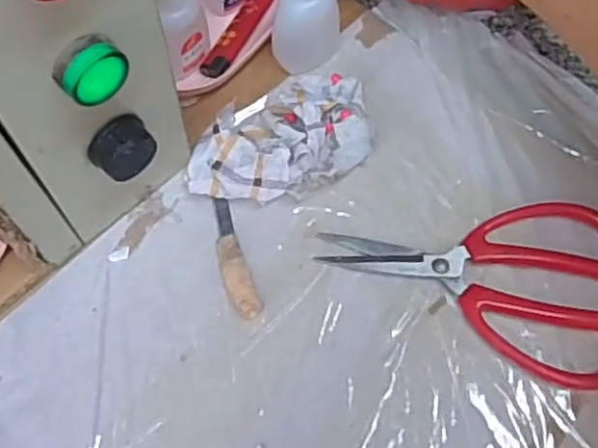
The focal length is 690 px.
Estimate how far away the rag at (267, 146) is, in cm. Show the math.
Edges: (185, 180), (366, 112)
True span ~ 11.4 cm
Span in the image = sqrt((366 - 185)**2 + (180 - 112)**2) = 193 px
Depth = focal length * true span / span in the image = 690 * 11.4 / 193 = 40.8 cm
